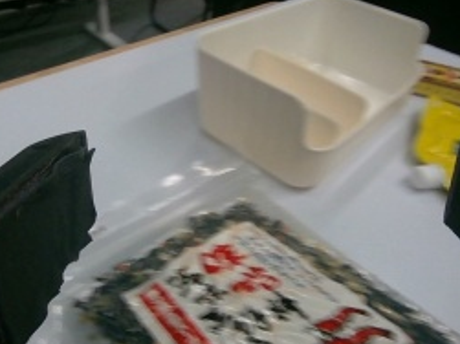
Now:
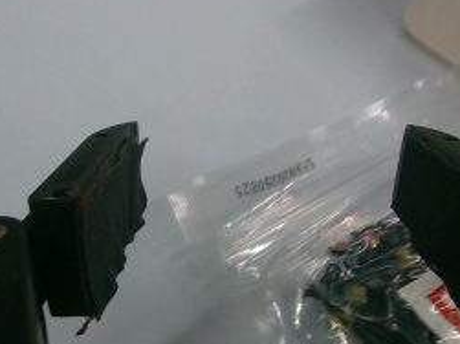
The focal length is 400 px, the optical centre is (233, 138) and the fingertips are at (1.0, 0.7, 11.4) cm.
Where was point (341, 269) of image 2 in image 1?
[98, 288]
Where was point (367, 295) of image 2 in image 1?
[110, 299]
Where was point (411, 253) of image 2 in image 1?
[139, 272]
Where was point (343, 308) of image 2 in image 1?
[93, 309]
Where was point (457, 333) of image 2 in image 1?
[149, 313]
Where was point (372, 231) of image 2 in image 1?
[122, 263]
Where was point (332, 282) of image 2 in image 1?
[91, 296]
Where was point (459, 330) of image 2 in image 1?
[151, 310]
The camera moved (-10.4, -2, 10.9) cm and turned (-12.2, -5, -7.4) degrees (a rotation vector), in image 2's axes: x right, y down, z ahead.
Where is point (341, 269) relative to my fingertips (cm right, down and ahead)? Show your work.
Match in image 1: (98, 288)
Lens distortion: small
Corrected for the turn = (98, 288) rotated by (12.2, 5, 7.4) degrees = (130, 180)
Disparity in x = 130 - 341 = -211 px
Pixels from centre = 130 - 233 = -103 px
Depth = (focal length * move right - pixels from centre * move ahead) / disparity = (400 * (-10.4) - (-103) * 10.9) / (-211) = (-4160 - (-1122.7)) / (-211) = -3037.3 / (-211) = 14.4 cm
Right of the camera = (x - centre x) * depth / focal length = (341 - 233) * 14.4 / 400 = 3.9 cm
Down from the camera = (y - centre y) * depth / focal length = (269 - 138) * 14.4 / 400 = 4.7 cm
From the fingertips = (right, down, depth) - fingertips = (3.9, 4.7, 14.4) - (1.0, 0.7, 11.4) = (2.9, 4.0, 3.0) cm
Is that point where the fingertips would close? no
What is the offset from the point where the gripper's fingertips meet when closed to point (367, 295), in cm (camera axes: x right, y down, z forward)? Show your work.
Match in image 1: (110, 299)
Lens distortion: small
Corrected for the turn = (110, 299) rotated by (12.2, 5, 7.4) degrees = (140, 191)
Disparity in x = 140 - 367 = -227 px
Pixels from centre = 140 - 233 = -93 px
Depth = (focal length * move right - pixels from centre * move ahead) / disparity = (400 * (-10.4) - (-93) * 10.9) / (-227) = (-4160 - (-1013.7)) / (-227) = -3146.3 / (-227) = 13.9 cm
Right of the camera = (x - centre x) * depth / focal length = (367 - 233) * 13.9 / 400 = 4.7 cm
Down from the camera = (y - centre y) * depth / focal length = (295 - 138) * 13.9 / 400 = 5.5 cm
From the fingertips = (right, down, depth) - fingertips = (4.7, 5.5, 13.9) - (1.0, 0.7, 11.4) = (3.7, 4.8, 2.5) cm
Is that point where the fingertips would close? no
